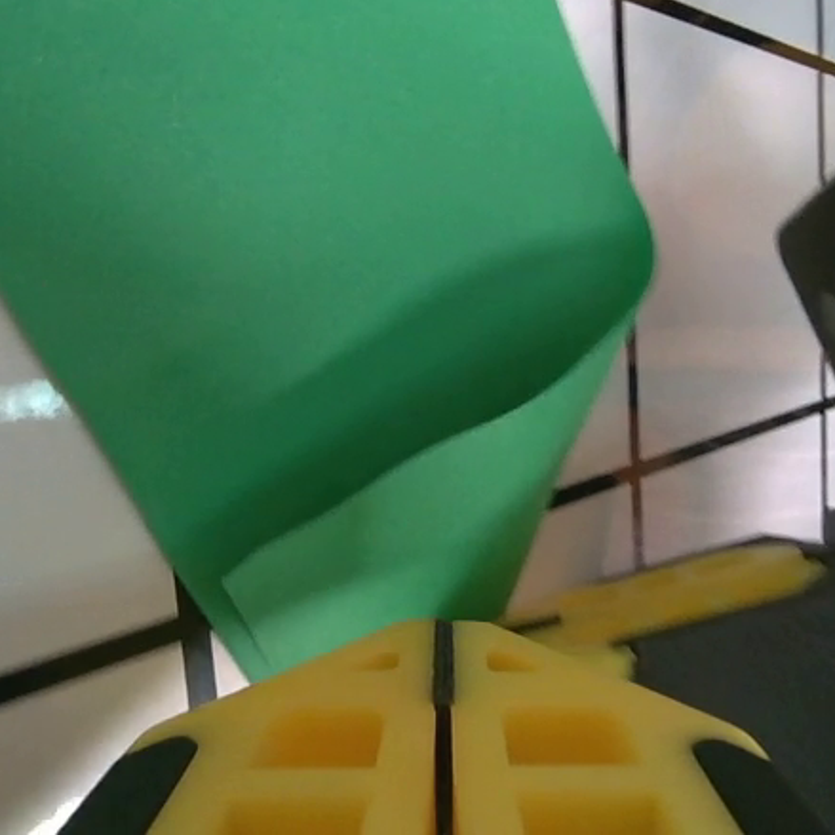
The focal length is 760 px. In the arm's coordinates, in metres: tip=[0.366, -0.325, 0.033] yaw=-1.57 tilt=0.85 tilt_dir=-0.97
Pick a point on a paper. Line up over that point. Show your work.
Paper: pixel (305, 265)
Going straight down, the gripper lands at: (335, 611)
Offset right in the image ≈ -0.005 m
Offset up in the image ≈ 0.050 m
Image right, in the arm's axes = (cos(yaw), sin(yaw)) = (cos(-1.57), sin(-1.57)) = (0.001, -1.000)
Image up, in the arm's axes = (-sin(yaw), cos(yaw)) = (1.000, 0.001)
Move = offset right × image right + offset up × image up = -0.005 × (0.001, -1.000) + 0.050 × (1.000, 0.001) = (0.050, 0.005) m
New position = tip + move = (0.366, -0.325) + (0.050, 0.005) = (0.416, -0.320) m
Distance to move = √(0.050² + 0.005²) = 0.050 m
Lined up already (within 0.02 m)? 0.050 ≥ 0.02, so no
